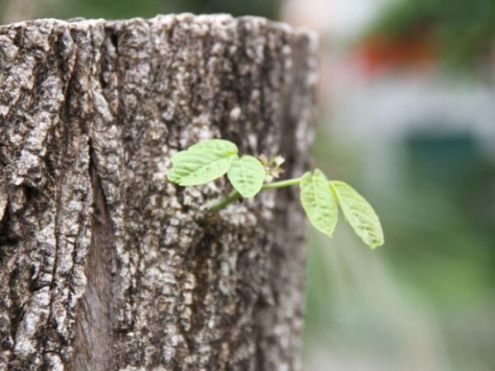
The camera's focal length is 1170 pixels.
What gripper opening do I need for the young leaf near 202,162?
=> ~0.6 in
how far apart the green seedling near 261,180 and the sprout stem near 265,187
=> ~0.7 in
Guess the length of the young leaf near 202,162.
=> ~1.2 in
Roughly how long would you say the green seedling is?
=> ~3.4 in
